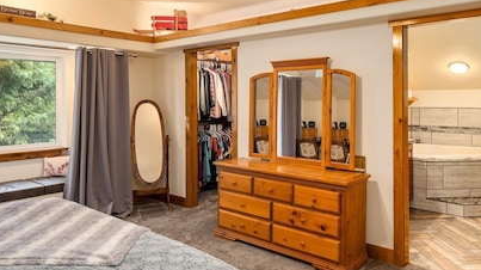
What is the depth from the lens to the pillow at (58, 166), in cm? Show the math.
Opposite edges: (43, 166), (68, 166)
True size parallel to the image plane ~ 30.0 cm
Apparent size = 68 - 43 = 25 px
Focal length ~ 370 px
Depth = focal length * true size / apparent size = 370 * 30.0 / 25 = 444.0 cm
